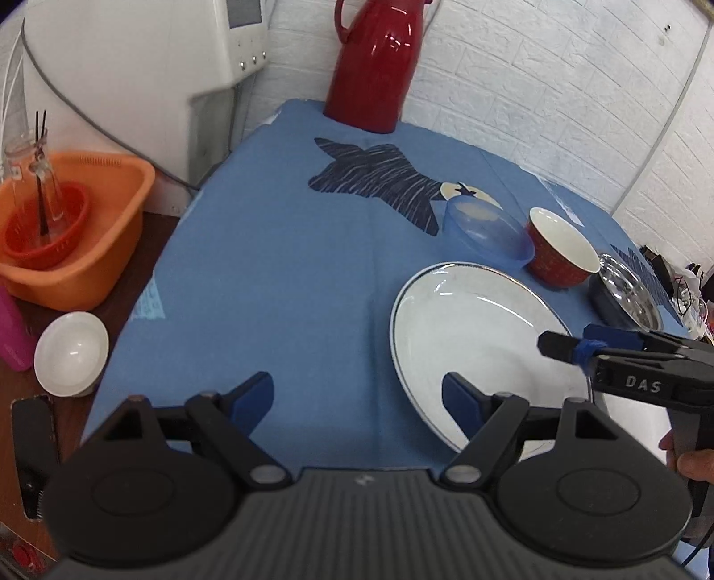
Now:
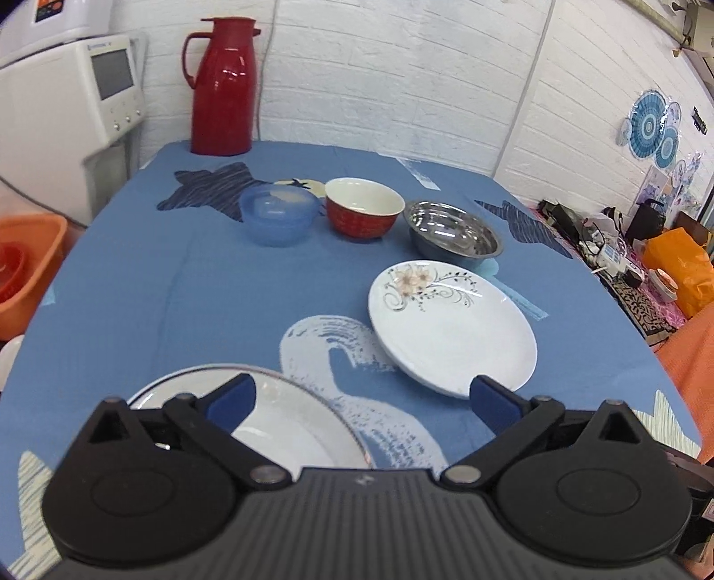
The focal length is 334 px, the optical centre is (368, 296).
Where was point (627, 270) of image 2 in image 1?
[704, 335]
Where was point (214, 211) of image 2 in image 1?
[389, 209]
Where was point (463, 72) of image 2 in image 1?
[613, 105]
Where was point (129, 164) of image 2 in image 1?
[235, 113]
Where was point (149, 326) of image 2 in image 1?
[350, 391]
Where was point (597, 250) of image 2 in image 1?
[684, 310]
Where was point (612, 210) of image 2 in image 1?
[696, 267]
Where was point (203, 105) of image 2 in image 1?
[351, 67]
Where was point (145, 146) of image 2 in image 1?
[260, 96]
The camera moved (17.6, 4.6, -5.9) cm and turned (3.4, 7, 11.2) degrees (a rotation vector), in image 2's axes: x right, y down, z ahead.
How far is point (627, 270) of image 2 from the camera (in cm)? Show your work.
Same point in image 1: (704, 335)
Lens distortion: too large to triangulate
Depth ≈ 82.9 cm
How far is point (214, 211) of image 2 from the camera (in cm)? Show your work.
Same point in image 1: (389, 209)
Lens distortion: too large to triangulate
Depth ≈ 41.4 cm
